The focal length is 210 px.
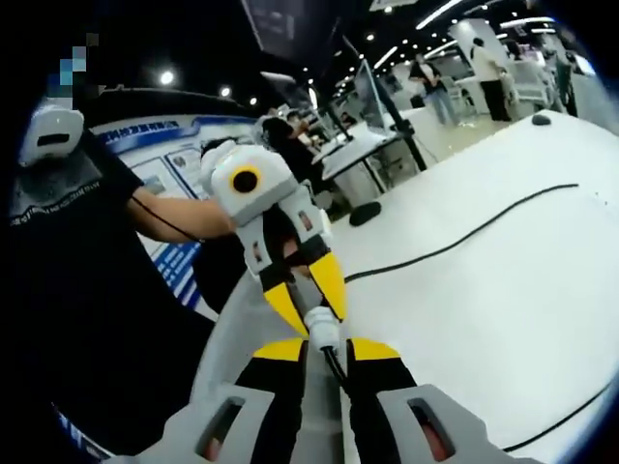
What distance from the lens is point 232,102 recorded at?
3.025 metres

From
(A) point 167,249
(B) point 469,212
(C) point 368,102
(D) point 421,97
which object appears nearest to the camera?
(B) point 469,212

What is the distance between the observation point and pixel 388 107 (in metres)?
0.556

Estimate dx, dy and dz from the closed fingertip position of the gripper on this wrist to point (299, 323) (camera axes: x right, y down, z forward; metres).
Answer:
(-0.019, 0.004, 0.026)

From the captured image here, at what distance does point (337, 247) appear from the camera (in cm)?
53.4

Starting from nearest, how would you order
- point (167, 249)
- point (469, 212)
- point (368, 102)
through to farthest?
point (469, 212) < point (368, 102) < point (167, 249)

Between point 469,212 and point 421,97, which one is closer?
point 469,212

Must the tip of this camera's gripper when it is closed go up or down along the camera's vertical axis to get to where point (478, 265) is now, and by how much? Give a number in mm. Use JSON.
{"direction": "up", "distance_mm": 24}

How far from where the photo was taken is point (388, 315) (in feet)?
0.944

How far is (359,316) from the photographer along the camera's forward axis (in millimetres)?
321

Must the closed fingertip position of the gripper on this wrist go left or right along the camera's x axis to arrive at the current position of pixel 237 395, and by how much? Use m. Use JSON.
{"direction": "left", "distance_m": 0.030}

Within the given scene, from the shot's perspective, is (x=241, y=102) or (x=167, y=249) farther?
(x=241, y=102)

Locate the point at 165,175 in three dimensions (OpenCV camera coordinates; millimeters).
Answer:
(-1692, -718, 1721)

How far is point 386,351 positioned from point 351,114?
18.716 ft

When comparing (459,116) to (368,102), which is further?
(459,116)

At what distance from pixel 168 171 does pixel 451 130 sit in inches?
169.50

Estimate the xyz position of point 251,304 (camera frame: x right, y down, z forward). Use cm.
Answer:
(-11.1, 10.8, 31.6)

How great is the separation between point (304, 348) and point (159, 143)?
2763mm

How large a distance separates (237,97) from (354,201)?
335.0 centimetres

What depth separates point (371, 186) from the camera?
1.752m

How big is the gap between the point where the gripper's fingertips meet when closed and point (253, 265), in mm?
90

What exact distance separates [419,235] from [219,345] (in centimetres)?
40.5

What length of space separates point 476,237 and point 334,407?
353 mm

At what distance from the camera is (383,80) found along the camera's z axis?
3809mm

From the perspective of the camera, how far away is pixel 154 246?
4.845 feet

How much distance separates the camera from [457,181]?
0.417 m

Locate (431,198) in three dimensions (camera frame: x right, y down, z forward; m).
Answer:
(0.275, -0.101, 0.437)
